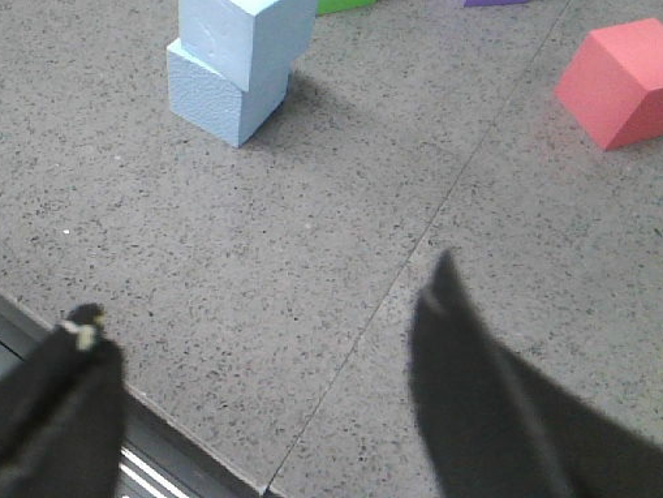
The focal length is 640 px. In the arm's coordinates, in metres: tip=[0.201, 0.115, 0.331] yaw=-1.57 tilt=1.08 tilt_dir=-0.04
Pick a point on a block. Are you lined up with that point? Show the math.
Block: at (612, 86)
Spot straight below the gripper: below the image
Offset right in the image ≈ 0.255 m
Offset up in the image ≈ 0.277 m
Image right, in the arm's axes = (cos(yaw), sin(yaw)) = (cos(-1.57), sin(-1.57)) = (0.001, -1.000)
Image up, in the arm's axes = (-sin(yaw), cos(yaw)) = (1.000, 0.001)
Move = offset right × image right + offset up × image up = 0.255 × (0.001, -1.000) + 0.277 × (1.000, 0.001) = (0.277, -0.255) m
Goal = tip + move = (0.201, 0.115) + (0.277, -0.255) = (0.478, -0.140) m
Distance to move = √(0.277² + (-0.255)²) = 0.377 m
Lined up (within 0.02 m)? 0.377 ≥ 0.02, so no
